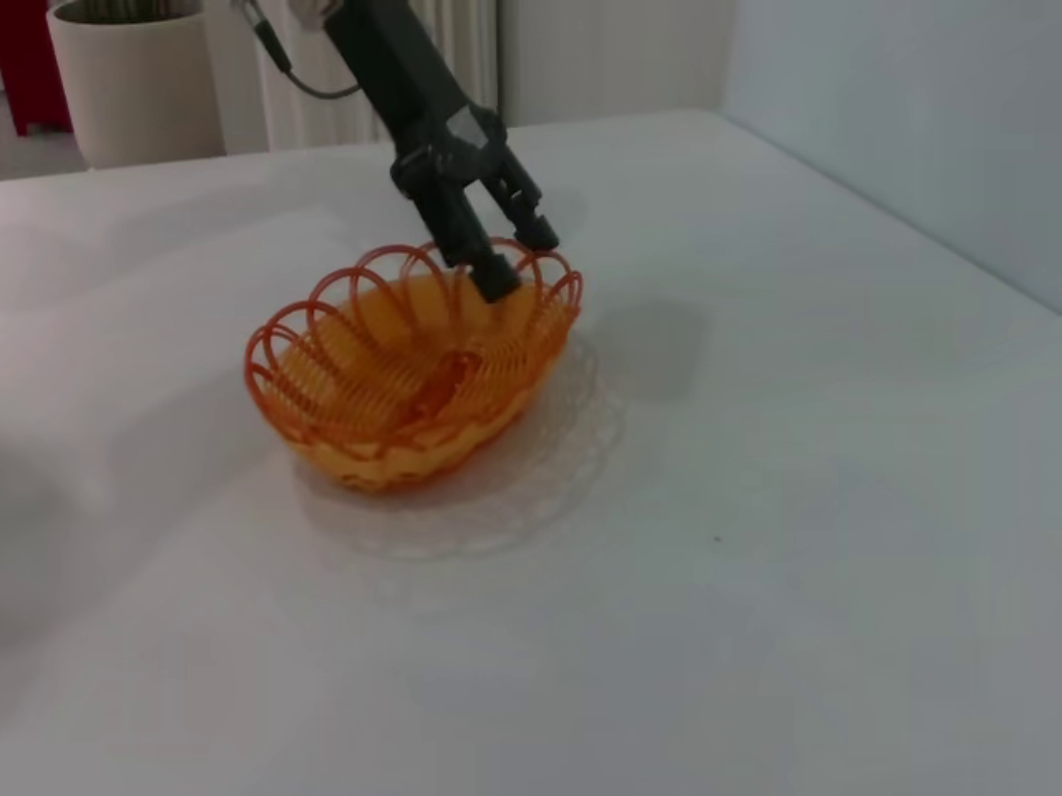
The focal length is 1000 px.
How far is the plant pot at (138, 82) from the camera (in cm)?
170.9
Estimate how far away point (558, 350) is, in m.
0.426
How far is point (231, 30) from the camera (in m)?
1.674
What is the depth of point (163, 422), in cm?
44.0
